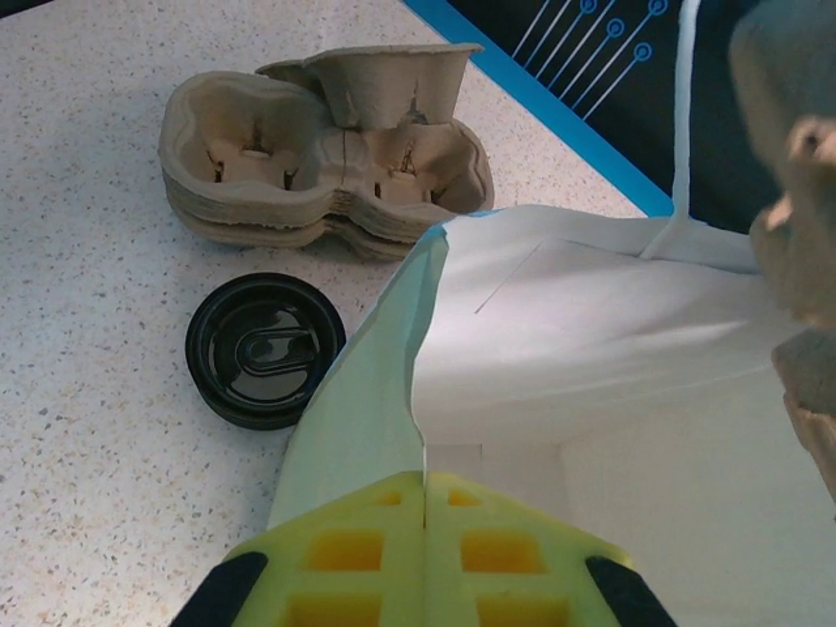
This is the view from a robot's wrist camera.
Cropping away the half of the image without the black lid, which half would be kept, right or left?
Answer:
left
A gripper heading camera-left to come level with the black lid halts here. Which error is this, stopped short or overshot?
Answer:
stopped short
